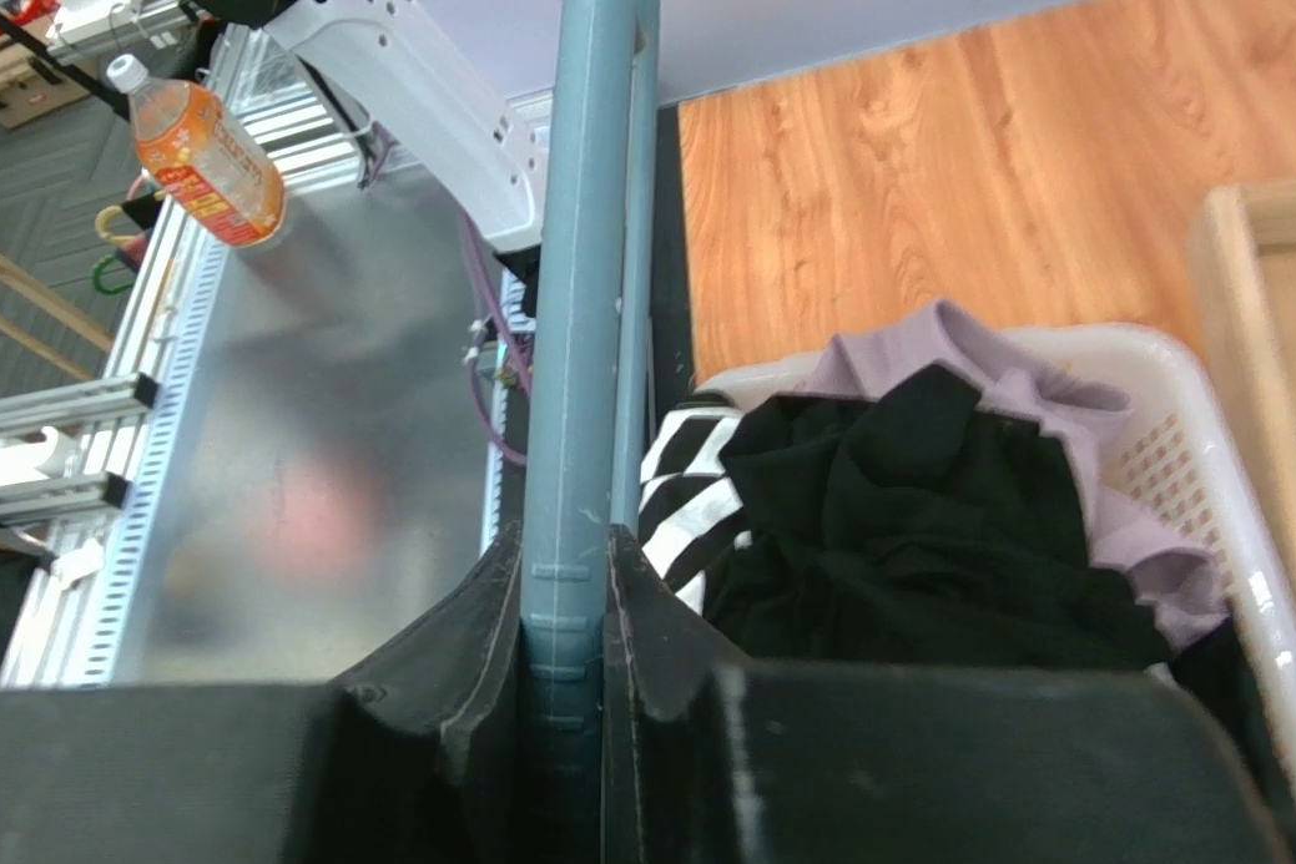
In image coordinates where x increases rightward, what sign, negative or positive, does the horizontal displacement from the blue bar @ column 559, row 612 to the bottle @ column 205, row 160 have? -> Negative
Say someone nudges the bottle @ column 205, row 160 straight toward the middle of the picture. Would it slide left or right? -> Right
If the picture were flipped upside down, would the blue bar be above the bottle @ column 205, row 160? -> Yes
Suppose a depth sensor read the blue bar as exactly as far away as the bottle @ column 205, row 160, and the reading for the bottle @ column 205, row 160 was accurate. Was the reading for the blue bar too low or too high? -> Too high
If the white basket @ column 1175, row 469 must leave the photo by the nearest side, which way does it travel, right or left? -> Right
